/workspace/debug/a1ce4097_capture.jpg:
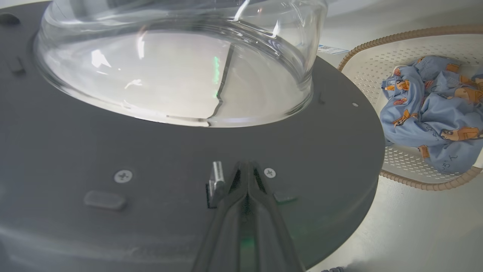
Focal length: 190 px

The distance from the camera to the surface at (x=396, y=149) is 38.0 centimeters.
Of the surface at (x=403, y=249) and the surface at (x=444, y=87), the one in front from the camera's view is the surface at (x=444, y=87).
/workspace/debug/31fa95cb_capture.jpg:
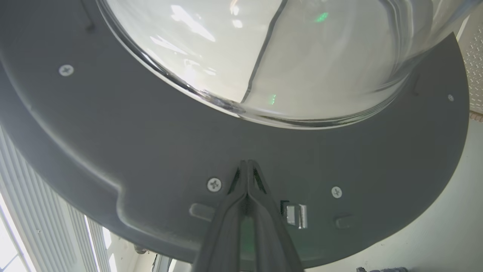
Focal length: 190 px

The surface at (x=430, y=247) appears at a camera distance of 34.2 centimeters.
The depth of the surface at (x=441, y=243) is 32.8 centimeters.
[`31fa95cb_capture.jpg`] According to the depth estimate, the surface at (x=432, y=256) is 33.2 centimeters from the camera.
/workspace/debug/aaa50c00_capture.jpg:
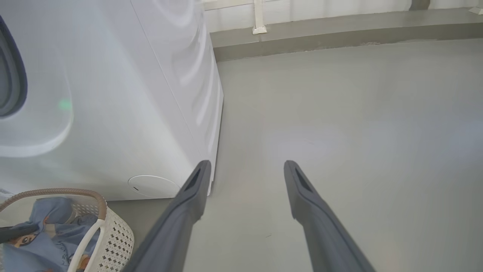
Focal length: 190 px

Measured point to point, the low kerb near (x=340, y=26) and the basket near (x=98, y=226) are 115.5 centimeters apart.
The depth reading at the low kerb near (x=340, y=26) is 89.6 centimeters.
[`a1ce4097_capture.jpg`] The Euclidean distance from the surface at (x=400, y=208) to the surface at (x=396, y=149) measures 14.6 centimeters.
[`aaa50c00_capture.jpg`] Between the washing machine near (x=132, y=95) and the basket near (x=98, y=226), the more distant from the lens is the basket.
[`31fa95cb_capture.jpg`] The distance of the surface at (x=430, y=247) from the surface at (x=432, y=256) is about 1.7 centimeters.
